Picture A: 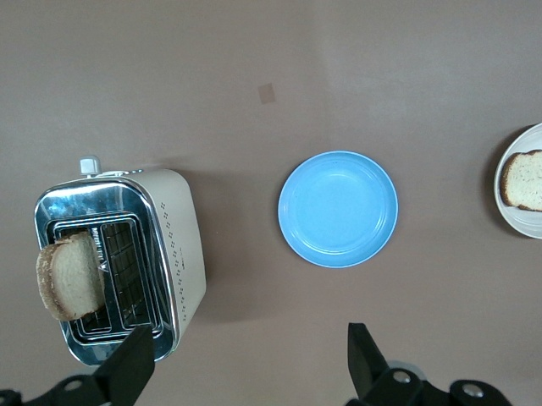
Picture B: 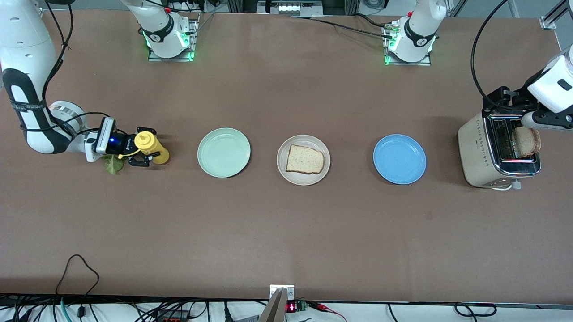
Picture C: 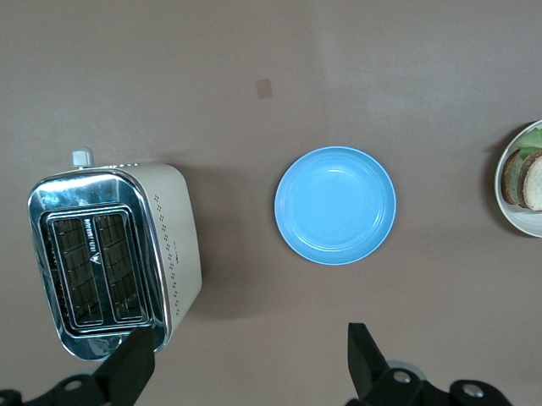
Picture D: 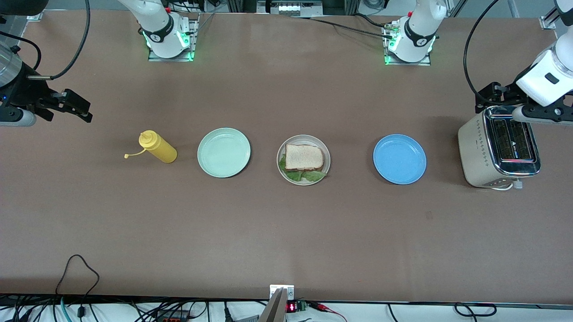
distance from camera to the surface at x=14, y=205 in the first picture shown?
~57.6 centimeters

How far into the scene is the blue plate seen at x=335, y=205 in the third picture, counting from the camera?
~55.4 centimeters

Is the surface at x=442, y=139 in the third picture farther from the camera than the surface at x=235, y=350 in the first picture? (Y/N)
N

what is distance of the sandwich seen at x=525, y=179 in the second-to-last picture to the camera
~50.1 centimeters

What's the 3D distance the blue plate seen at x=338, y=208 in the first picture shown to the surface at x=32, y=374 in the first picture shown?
~66.9 centimeters

